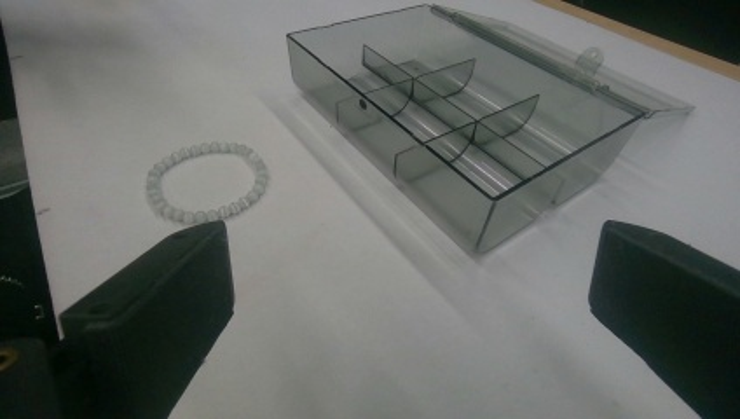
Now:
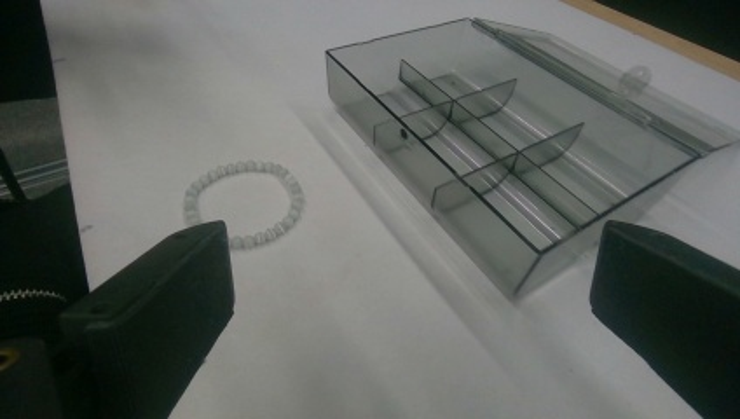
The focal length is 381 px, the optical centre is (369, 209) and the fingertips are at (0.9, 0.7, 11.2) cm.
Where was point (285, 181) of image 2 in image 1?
[249, 160]
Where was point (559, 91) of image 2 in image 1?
[515, 67]
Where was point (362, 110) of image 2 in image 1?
[327, 94]
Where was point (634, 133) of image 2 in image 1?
[584, 100]
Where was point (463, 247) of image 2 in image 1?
[427, 213]
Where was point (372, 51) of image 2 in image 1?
[334, 35]
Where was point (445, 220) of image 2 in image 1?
[409, 189]
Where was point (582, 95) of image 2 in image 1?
[536, 69]
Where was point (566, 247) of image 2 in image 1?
[520, 197]
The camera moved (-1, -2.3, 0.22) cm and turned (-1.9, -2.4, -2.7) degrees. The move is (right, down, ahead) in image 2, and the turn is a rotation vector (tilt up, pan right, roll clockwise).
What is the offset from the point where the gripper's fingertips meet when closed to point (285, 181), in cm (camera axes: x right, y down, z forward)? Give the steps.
In image 1: (249, 160)
Lens distortion: small
Without the rotation = (249, 160) rotated by (1.9, 2.4, 2.7) degrees = (268, 143)
Shift in y = 143 - 181 = -38 px
Pixels from centre = 143 - 209 = -66 px
Depth = (focal length * move down - pixels from centre * move ahead) / shift = (381 * (-2.3) - (-66) * 0.22) / (-38) = (-876.3 - (-14.52)) / (-38) = -861.78 / (-38) = 22.7 cm
Right of the camera = (x - centre x) * depth / focal length = (285 - 369) * 22.7 / 381 = -5.0 cm
Down from the camera = (y - centre y) * depth / focal length = (181 - 209) * 22.7 / 381 = -1.7 cm
Offset = (right, down, depth) - fingertips = (-5.0, -1.7, 22.7) - (0.9, 0.7, 11.2) = (-5.9, -2.4, 11.5) cm
Is that point where the fingertips would close? no
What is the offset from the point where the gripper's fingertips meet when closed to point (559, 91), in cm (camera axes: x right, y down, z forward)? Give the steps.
In image 1: (515, 67)
Lens distortion: small
Without the rotation = (515, 67) rotated by (1.9, 2.4, 2.7) degrees = (543, 57)
Shift in y = 57 - 91 = -34 px
Pixels from centre = 57 - 209 = -152 px
Depth = (focal length * move down - pixels from centre * move ahead) / shift = (381 * (-2.3) - (-152) * 0.22) / (-34) = (-876.3 - (-33.44)) / (-34) = -842.86 / (-34) = 24.8 cm
Right of the camera = (x - centre x) * depth / focal length = (559 - 369) * 24.8 / 381 = 12.4 cm
Down from the camera = (y - centre y) * depth / focal length = (91 - 209) * 24.8 / 381 = -7.7 cm
Offset = (right, down, depth) - fingertips = (12.4, -7.7, 24.8) - (0.9, 0.7, 11.2) = (11.5, -8.4, 13.6) cm
Is that point where the fingertips would close? no
